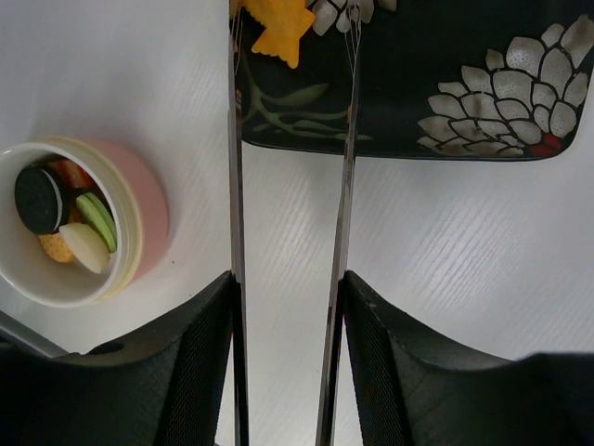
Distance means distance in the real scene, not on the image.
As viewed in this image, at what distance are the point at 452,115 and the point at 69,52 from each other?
10.42 inches

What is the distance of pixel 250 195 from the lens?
257mm

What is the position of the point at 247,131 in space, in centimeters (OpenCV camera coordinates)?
(-2.9, -5.6, 21.6)

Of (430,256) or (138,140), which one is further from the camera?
(138,140)

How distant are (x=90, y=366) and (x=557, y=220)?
0.853 feet

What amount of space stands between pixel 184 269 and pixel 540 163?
25.3 centimetres

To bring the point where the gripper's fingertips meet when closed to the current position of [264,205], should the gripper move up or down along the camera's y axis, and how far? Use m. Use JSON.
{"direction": "up", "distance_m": 0.034}

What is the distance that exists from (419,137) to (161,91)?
0.18 metres

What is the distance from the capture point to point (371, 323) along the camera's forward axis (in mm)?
92

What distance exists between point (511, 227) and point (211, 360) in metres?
0.21

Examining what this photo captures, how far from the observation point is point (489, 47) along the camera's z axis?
0.20 metres

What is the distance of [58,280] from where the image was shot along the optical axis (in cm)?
25.9

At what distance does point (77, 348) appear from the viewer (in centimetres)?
31.9

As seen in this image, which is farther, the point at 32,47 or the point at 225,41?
the point at 32,47

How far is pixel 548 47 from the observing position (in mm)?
190

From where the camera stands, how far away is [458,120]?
0.21m

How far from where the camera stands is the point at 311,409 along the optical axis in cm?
28.7

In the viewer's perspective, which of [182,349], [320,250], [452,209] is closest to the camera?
[182,349]

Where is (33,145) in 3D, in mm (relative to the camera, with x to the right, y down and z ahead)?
(-158, -49, 216)

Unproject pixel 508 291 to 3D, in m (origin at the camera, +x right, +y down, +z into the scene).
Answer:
(0.139, 0.043, 0.238)

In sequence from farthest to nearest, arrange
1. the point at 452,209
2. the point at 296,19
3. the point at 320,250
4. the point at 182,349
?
the point at 320,250, the point at 452,209, the point at 296,19, the point at 182,349

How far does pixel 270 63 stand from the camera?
0.713 ft

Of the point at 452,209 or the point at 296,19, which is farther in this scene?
the point at 452,209

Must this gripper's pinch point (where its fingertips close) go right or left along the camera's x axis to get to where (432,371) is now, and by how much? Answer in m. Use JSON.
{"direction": "right", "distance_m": 0.024}

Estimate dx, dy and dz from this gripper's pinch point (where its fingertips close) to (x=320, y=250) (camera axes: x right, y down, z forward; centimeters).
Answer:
(2.0, -0.3, 10.7)

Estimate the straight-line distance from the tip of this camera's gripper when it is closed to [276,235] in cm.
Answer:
11.2

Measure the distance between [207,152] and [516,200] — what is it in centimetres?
20.5
